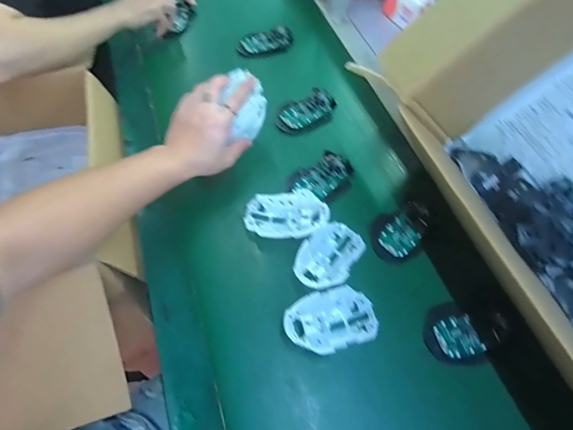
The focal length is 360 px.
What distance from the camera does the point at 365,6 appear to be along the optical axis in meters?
0.83

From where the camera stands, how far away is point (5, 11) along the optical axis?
48.4 centimetres

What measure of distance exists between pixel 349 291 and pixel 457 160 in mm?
282

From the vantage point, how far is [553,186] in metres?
0.48

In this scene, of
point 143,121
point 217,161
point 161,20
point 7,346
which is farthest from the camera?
point 161,20

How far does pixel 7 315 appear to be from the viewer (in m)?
0.37

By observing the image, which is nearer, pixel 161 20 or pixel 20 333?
pixel 20 333

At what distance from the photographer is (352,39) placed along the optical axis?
76.3 centimetres

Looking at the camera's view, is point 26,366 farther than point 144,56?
No

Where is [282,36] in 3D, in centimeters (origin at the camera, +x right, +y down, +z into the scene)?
(-0.7, -35.9, 72.5)

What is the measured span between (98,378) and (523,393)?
499 millimetres

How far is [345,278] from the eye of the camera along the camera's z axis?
446 millimetres

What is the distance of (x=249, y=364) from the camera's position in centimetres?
44.7

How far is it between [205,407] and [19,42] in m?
0.54

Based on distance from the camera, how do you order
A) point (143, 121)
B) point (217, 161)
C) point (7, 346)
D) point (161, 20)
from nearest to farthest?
point (7, 346)
point (217, 161)
point (143, 121)
point (161, 20)

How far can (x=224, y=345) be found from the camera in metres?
0.46

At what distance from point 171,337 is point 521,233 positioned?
45.4 centimetres

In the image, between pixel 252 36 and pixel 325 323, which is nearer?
pixel 325 323

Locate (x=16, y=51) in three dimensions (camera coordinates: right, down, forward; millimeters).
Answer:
(-368, -223, 491)

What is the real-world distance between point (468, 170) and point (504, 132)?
0.235 ft

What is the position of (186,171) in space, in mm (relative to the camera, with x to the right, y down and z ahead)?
(-128, -55, 460)

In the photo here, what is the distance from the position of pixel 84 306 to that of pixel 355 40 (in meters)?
0.70

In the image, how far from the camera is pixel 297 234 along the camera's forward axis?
48.5 cm
